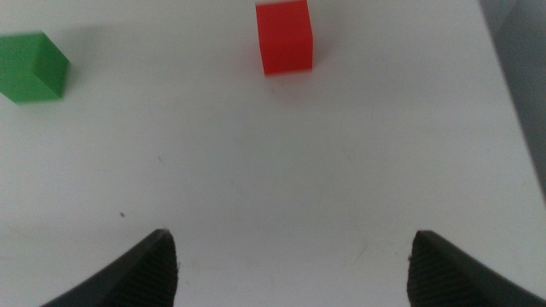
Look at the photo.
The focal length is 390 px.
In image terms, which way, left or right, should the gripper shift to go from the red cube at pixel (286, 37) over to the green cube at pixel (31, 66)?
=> left
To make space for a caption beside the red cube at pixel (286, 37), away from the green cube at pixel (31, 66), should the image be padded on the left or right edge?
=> right
